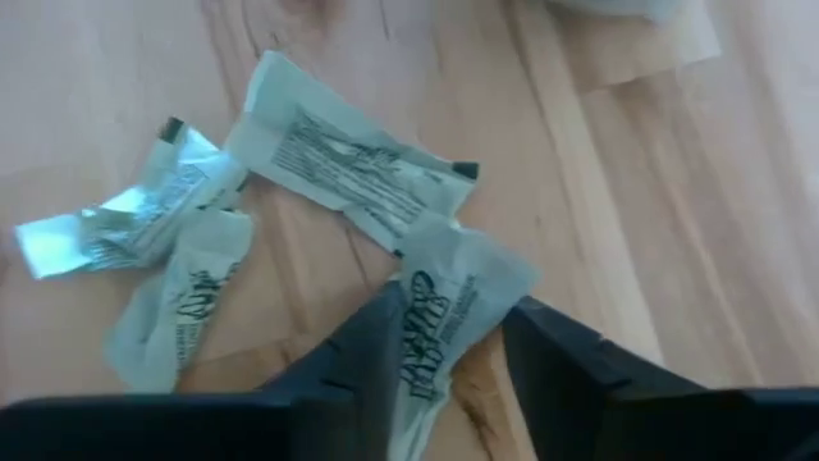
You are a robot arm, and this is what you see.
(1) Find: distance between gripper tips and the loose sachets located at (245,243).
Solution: Estimated at 5.5 cm.
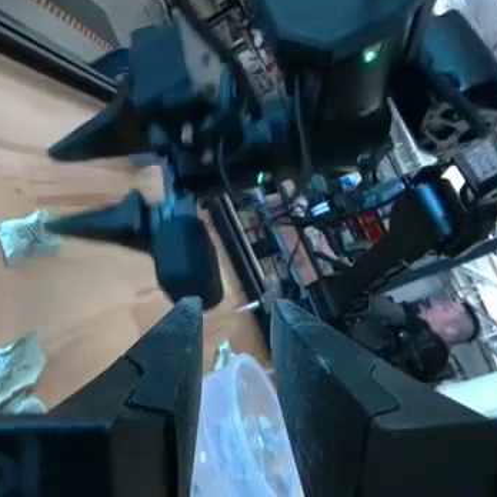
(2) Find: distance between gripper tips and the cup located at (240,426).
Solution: Estimated at 20.0 cm.
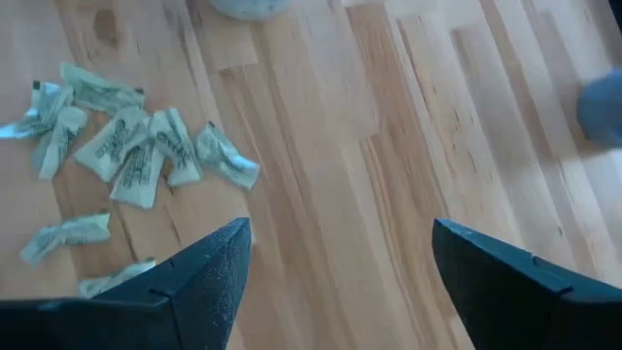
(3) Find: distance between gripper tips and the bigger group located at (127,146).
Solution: Estimated at 20.2 cm.
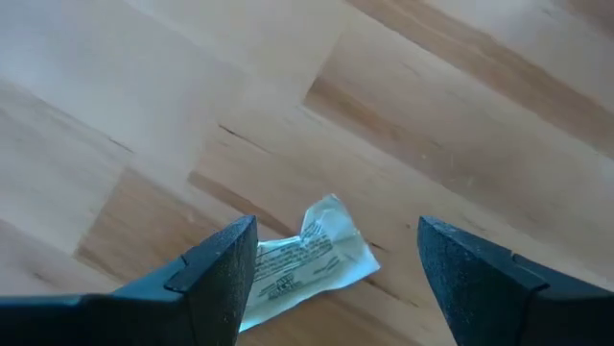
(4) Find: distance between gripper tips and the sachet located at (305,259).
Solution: Estimated at 2.1 cm.
